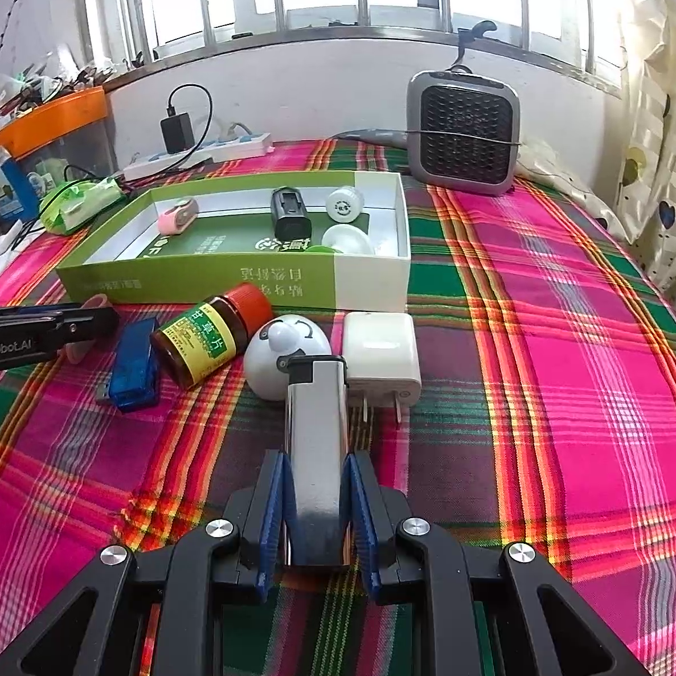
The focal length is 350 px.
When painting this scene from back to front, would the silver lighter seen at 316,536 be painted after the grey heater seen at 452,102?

yes

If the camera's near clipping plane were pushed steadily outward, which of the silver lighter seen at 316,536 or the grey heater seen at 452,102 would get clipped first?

the silver lighter

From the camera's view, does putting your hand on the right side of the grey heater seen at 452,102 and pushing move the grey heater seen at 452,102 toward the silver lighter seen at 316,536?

yes

